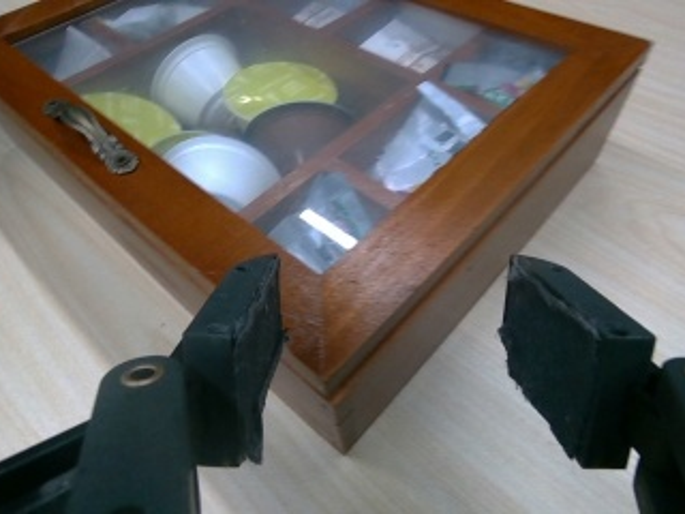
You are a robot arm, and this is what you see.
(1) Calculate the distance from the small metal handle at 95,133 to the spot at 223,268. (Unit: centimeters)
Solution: 8.0
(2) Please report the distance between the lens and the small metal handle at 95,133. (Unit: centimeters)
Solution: 16.4
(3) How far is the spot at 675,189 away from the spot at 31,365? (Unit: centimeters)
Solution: 29.8
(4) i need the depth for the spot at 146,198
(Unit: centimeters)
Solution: 14.8
